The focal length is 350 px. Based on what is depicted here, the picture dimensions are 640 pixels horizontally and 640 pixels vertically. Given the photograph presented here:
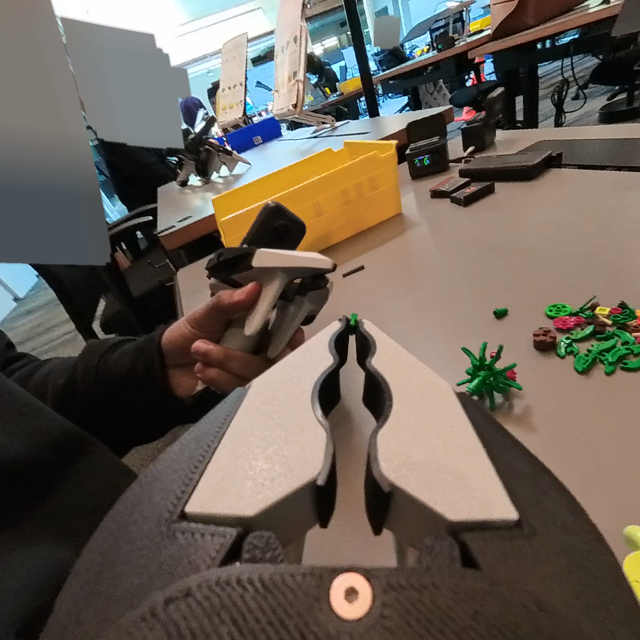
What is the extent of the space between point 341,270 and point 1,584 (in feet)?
1.355

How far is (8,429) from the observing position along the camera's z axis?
0.238 meters

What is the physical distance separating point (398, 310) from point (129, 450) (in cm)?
29.4

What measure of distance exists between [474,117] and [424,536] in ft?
2.695

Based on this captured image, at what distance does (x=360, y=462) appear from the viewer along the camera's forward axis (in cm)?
22.8

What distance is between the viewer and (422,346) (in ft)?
0.985

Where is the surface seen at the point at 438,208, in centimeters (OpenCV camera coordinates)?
(18.9, -17.1, 54.7)

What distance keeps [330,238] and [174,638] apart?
548 millimetres

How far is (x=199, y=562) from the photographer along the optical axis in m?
0.056

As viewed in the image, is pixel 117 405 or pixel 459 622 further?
pixel 117 405

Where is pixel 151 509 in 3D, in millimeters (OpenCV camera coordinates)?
(-31, 35, 65)

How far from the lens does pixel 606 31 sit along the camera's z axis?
4.872 ft

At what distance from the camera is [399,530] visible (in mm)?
68

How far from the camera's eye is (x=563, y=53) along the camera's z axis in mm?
1596

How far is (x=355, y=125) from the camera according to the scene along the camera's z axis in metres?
1.220

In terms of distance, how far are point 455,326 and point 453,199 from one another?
30.8 centimetres

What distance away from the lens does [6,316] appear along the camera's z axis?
4299mm

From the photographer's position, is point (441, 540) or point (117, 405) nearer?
point (441, 540)

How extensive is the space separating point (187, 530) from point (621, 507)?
0.200 meters

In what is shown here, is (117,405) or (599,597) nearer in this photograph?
(599,597)

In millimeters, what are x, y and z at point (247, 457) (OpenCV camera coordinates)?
(-15, 30, 75)
